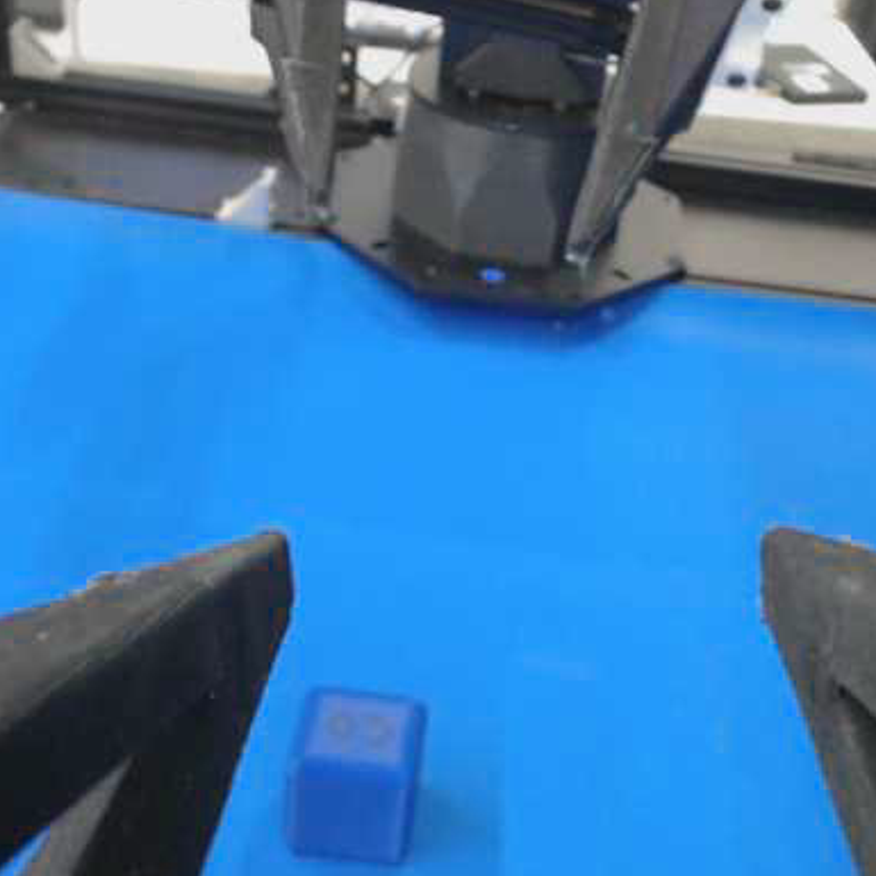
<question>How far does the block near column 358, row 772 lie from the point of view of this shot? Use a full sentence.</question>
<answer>The photo places the block near column 358, row 772 at a depth of 44.6cm.</answer>
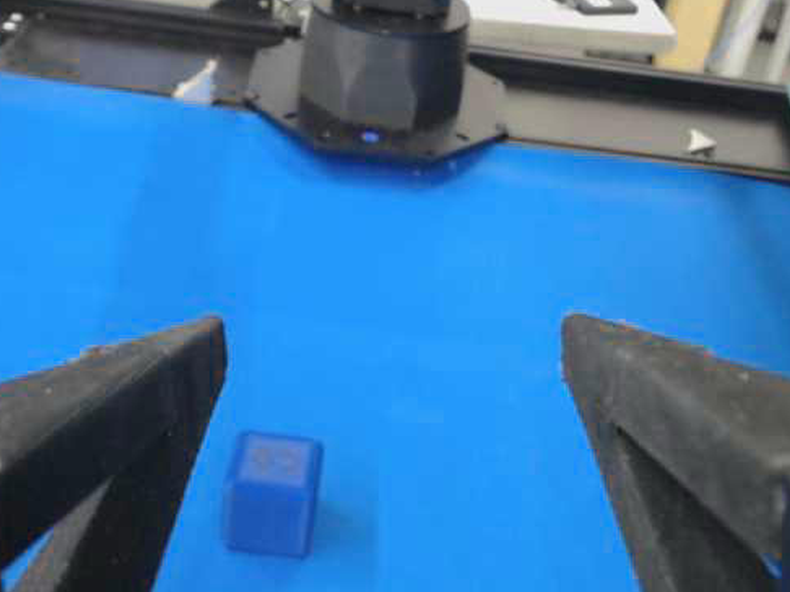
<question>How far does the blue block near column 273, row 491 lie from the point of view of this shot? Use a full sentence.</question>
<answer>The photo places the blue block near column 273, row 491 at a depth of 44.8cm.</answer>
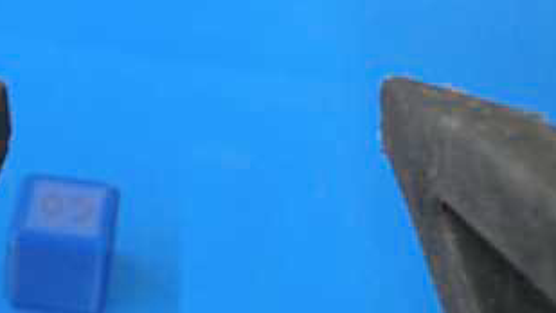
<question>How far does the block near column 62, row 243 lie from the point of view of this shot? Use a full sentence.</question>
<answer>The photo places the block near column 62, row 243 at a depth of 44.1cm.</answer>
